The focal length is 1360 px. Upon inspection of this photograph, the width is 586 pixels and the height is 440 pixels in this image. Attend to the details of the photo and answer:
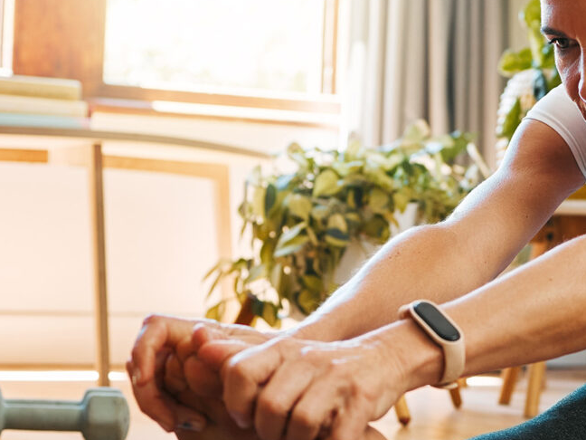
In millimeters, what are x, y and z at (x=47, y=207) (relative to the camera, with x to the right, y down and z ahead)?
(-651, -31, 3760)

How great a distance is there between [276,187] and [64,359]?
1.31m

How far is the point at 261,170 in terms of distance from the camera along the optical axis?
2906 mm

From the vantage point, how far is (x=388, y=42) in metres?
3.97

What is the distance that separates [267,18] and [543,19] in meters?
3.07

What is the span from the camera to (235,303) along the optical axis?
385 centimetres

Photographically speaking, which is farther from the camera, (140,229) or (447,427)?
(140,229)

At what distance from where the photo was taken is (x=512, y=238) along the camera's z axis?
4.33 feet

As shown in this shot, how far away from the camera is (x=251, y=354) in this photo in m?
0.80

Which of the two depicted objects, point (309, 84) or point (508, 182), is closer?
point (508, 182)

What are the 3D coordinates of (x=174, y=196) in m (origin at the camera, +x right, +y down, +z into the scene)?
(-0.33, -0.07, 3.93)

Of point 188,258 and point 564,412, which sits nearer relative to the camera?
point 564,412

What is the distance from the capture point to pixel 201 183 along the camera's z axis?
3955mm

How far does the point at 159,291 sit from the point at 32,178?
464 mm

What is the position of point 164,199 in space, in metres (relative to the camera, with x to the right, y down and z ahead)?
(-0.36, -0.06, 3.92)

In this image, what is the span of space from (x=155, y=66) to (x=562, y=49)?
2976 mm

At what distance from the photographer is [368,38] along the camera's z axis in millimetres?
3990

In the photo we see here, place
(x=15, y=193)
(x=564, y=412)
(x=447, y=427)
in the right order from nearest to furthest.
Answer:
(x=564, y=412)
(x=447, y=427)
(x=15, y=193)

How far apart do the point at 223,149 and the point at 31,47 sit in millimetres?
1072

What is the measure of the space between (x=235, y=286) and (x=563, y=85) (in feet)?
5.01

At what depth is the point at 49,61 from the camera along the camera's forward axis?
3.90 m

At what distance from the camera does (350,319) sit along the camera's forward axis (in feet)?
3.68

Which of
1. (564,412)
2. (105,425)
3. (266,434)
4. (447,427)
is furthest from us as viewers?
(447,427)
